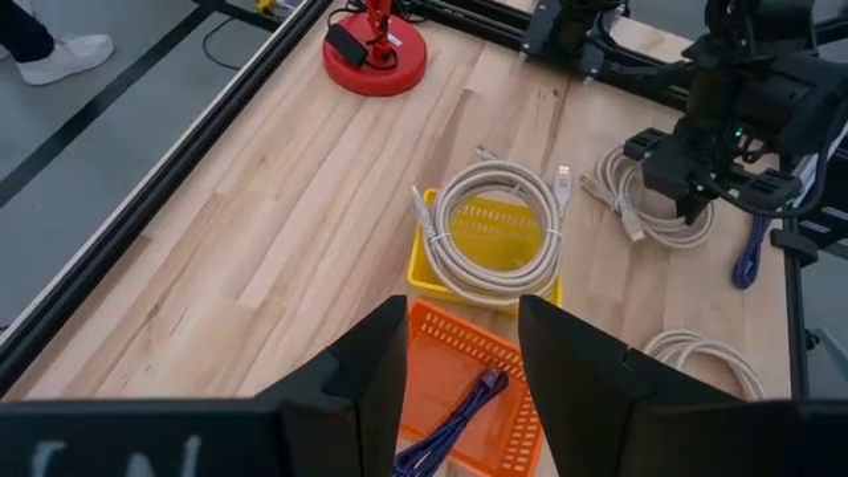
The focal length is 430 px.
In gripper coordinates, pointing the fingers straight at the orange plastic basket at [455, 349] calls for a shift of 0.017 m right and 0.193 m down.
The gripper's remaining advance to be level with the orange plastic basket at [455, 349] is 0.274 m.
